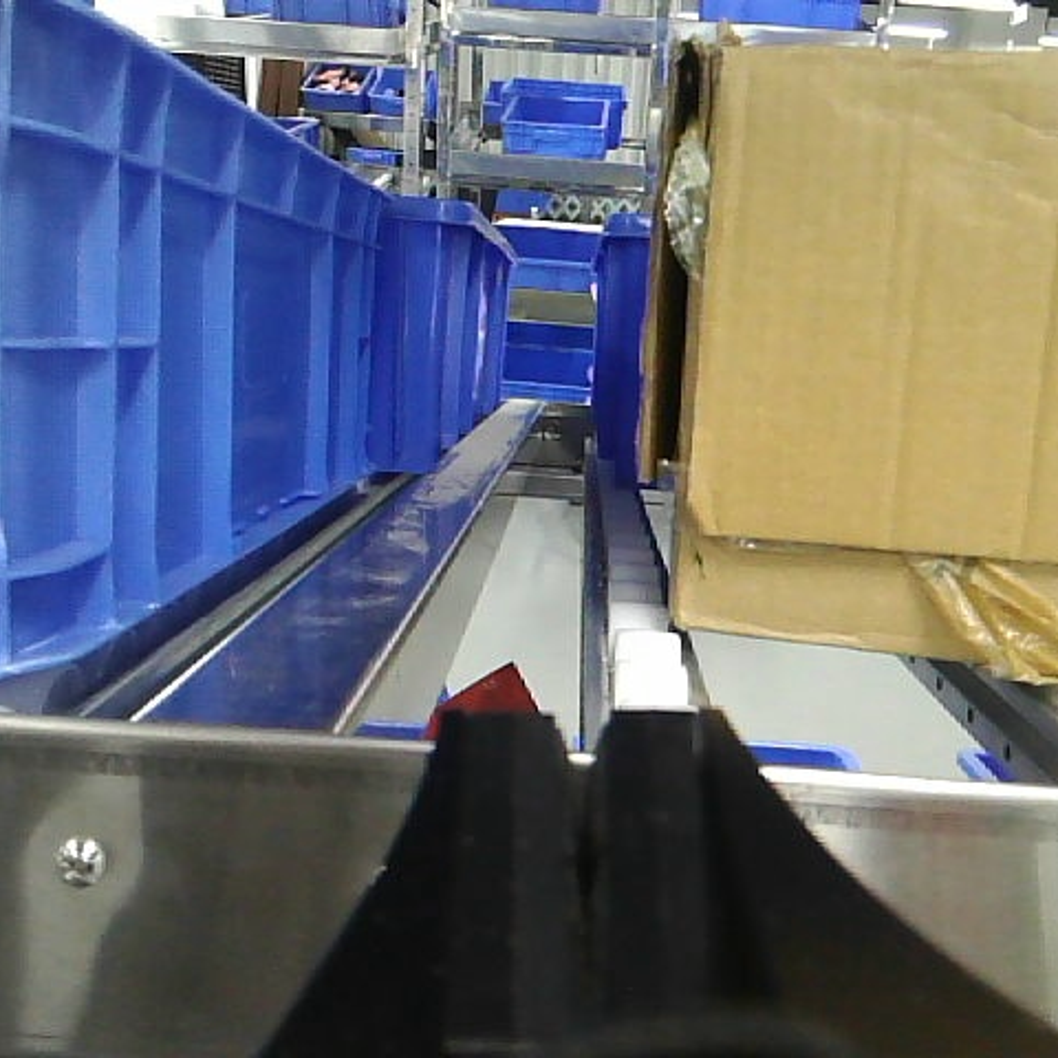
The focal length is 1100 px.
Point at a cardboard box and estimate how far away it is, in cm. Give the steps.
Location: (977, 331)
Opposite edges: (960, 657), (975, 53)
Span in the image = √((975 - 960)² + (657 - 53)²) = 604 px
Real span ≈ 18.6 cm
Distance = focal length · real span / span in the image = 1100 · 18.6 / 604 = 33.9 cm
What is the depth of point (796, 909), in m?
0.079
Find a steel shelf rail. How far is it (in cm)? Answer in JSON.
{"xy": [142, 862], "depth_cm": 21.6}
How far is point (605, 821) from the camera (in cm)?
9.4
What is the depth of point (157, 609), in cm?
32.3
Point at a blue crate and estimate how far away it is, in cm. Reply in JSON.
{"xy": [98, 331], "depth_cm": 28.1}
